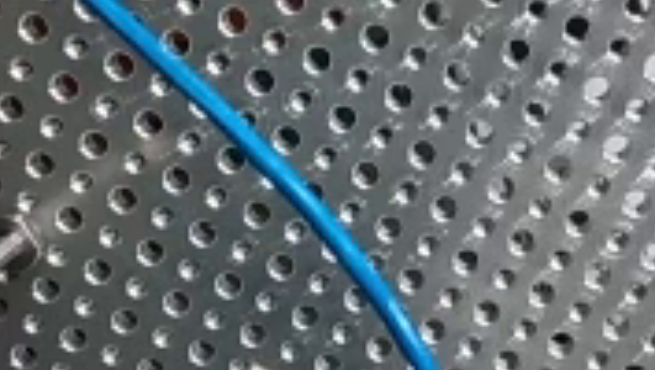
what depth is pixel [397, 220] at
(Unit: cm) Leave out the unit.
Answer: 36.3
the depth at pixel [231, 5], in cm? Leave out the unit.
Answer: 35.3
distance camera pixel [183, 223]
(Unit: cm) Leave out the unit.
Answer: 37.4
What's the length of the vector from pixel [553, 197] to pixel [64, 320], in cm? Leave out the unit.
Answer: 17.1
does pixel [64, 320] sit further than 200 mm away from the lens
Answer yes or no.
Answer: Yes
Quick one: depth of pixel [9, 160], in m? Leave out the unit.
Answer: 0.378
